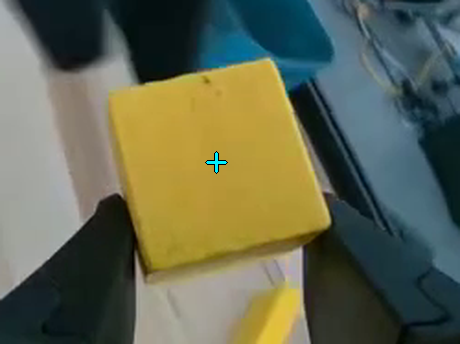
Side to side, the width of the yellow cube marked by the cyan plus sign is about 2.9 centimetres.
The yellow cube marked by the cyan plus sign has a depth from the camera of 9.3 centimetres.
